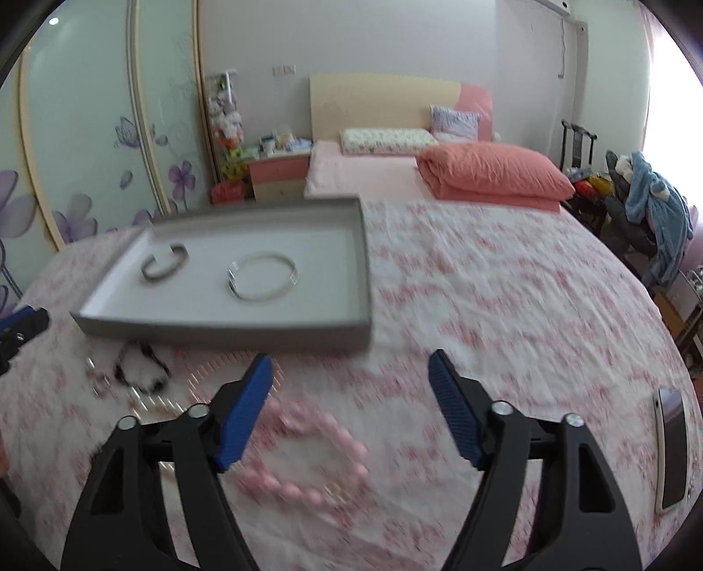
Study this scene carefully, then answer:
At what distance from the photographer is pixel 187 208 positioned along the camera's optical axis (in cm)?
159.5

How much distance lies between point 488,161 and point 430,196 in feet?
1.03

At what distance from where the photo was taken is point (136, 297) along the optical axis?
24.0cm

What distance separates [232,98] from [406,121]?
1.34 meters

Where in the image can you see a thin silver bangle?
(262, 276)

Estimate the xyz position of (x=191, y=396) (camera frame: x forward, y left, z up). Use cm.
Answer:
(16.1, 11.6, -8.1)

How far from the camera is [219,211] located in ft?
1.08

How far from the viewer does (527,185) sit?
3.030 ft

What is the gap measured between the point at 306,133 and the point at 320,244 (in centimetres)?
200.7

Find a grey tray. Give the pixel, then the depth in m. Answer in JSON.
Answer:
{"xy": [229, 327], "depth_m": 0.168}

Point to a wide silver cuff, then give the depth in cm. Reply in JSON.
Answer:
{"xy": [164, 262], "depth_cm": 28.8}

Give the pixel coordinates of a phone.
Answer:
(671, 448)

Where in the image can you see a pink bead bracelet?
(317,457)

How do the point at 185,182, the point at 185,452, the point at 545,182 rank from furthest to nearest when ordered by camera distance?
the point at 185,182 → the point at 545,182 → the point at 185,452

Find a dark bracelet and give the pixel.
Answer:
(141,367)

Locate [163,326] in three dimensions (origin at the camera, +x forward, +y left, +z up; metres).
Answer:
(0.168, 0.142, -0.031)

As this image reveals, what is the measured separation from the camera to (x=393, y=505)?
112 millimetres

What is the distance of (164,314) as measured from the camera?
222 mm

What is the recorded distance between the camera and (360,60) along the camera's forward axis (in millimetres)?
1529

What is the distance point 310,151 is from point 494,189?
1272mm

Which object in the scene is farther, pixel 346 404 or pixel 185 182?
pixel 185 182

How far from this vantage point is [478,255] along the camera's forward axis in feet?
0.93
